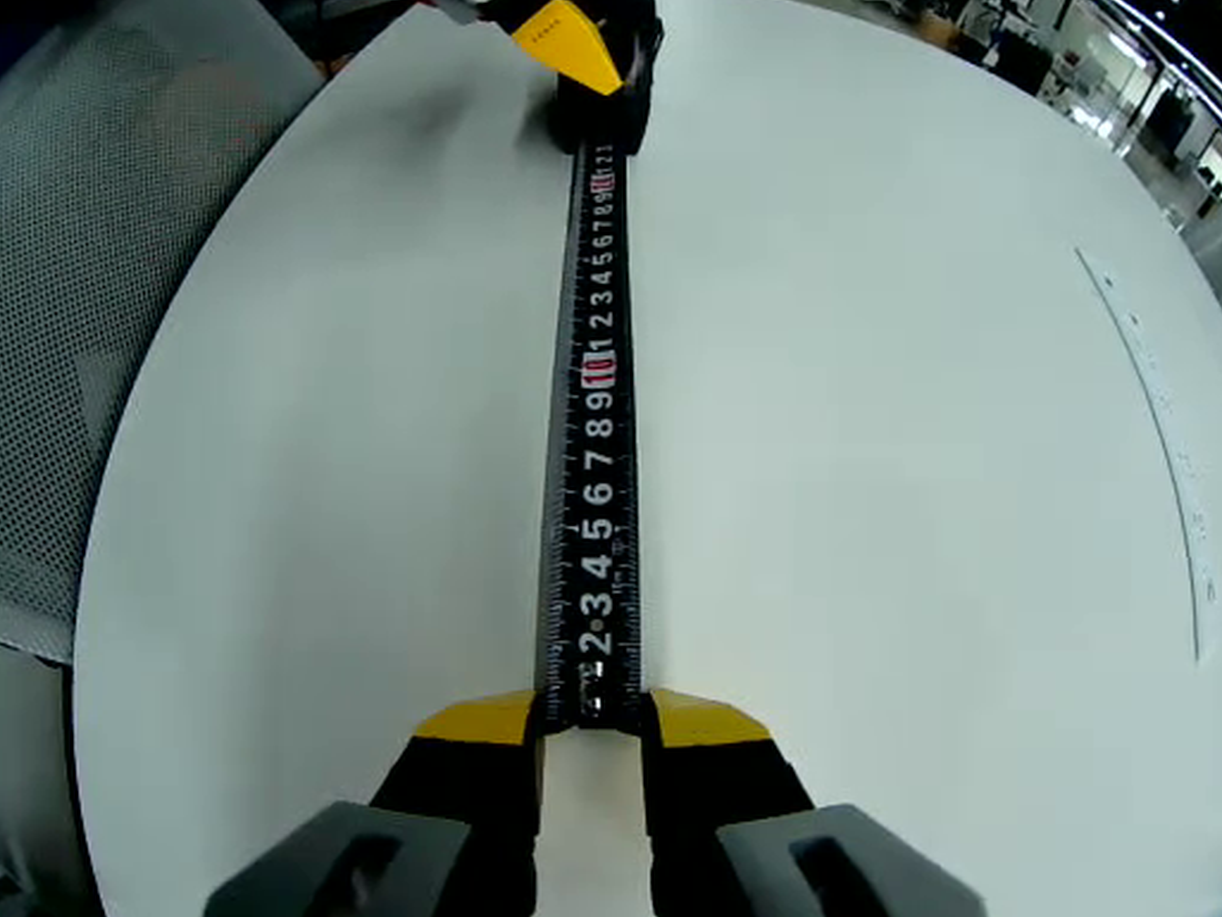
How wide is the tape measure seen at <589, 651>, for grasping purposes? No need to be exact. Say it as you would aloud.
One inch
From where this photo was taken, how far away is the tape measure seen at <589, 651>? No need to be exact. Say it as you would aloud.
Four inches
